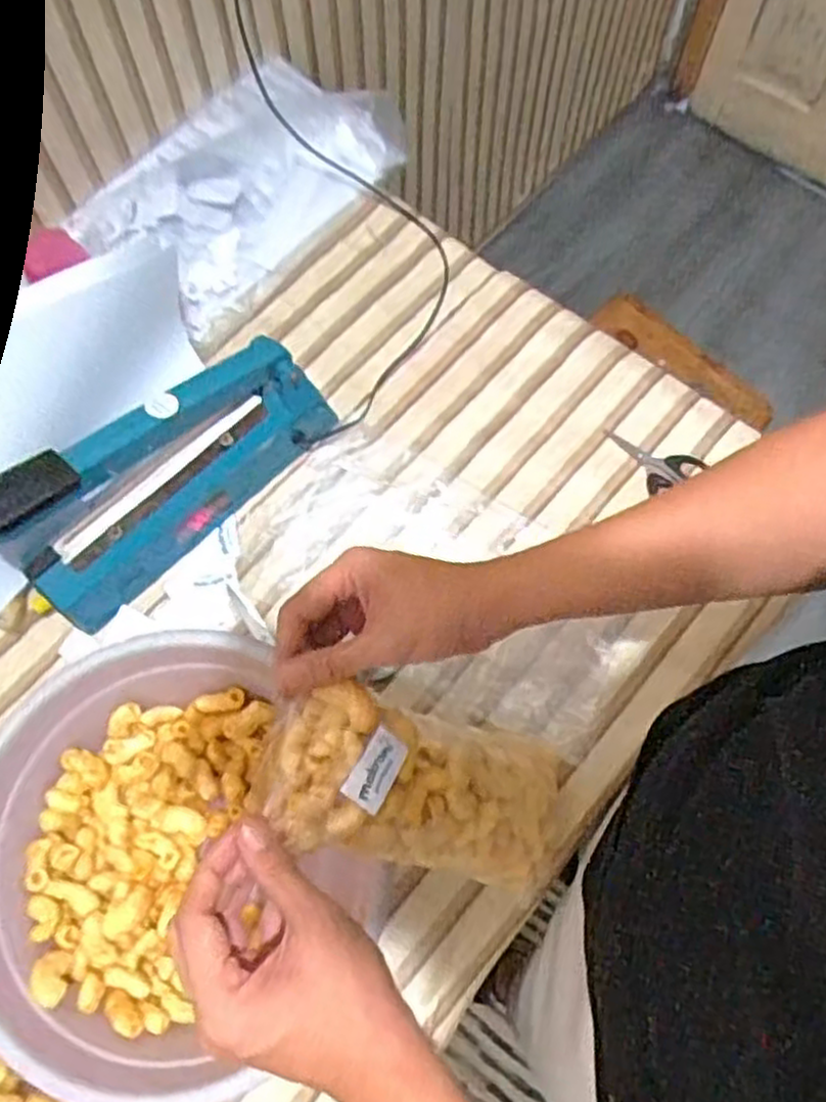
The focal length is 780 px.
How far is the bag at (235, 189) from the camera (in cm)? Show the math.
Edge pixels: (183, 319), (397, 107)
Actual span ≈ 32.4 cm
Apparent span = sqrt((397 - 183)^2 + (319 - 107)^2) = 301 px
Depth = focal length * actual span / apparent span = 780 * 32.4 / 301 = 84.0 cm
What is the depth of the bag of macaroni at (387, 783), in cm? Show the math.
Edge pixels: (260, 757), (558, 805)
Actual span ≈ 20.3 cm
Apparent span = sqrt((558 - 260)^2 + (805 - 757)^2) = 302 px
Depth = focal length * actual span / apparent span = 780 * 20.3 / 302 = 52.4 cm
